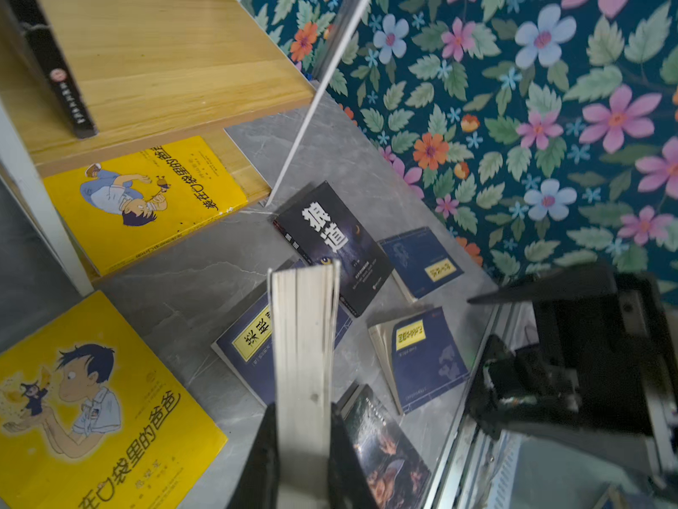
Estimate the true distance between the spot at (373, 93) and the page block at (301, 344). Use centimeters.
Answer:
They're about 83.8 cm apart.
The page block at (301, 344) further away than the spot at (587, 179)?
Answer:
no
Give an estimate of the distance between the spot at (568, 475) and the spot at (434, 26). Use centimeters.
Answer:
The distance is about 87.1 cm.
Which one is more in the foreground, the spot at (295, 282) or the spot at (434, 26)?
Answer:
The spot at (295, 282), it seems.
